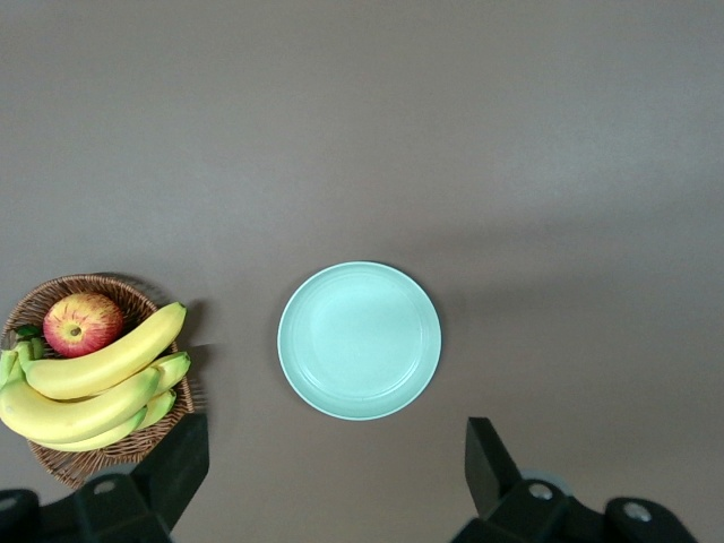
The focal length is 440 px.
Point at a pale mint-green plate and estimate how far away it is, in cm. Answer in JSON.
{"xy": [360, 339], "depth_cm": 55.3}
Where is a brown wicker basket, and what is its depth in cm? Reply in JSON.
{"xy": [68, 292], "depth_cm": 51.4}
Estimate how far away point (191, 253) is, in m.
0.537
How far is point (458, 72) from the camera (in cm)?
52.4
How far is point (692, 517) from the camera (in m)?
0.600
